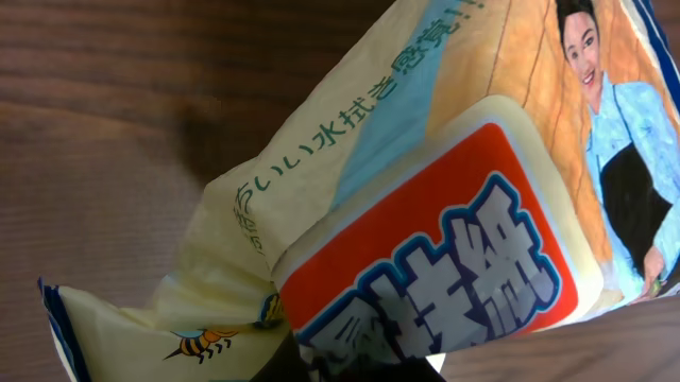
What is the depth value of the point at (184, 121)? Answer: The point at (184, 121) sits 7.0 inches from the camera.
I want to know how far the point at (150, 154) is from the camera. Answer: The camera is separated from the point at (150, 154) by 6.9 inches.
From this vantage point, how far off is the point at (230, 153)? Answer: From where the picture was taken, the point at (230, 153) is about 7.2 inches away.
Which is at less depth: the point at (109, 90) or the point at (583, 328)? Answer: From the camera's viewpoint, the closer of the point at (109, 90) and the point at (583, 328) is the point at (109, 90).
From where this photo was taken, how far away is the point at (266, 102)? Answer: The distance between the camera and the point at (266, 102) comes out to 7.2 inches.
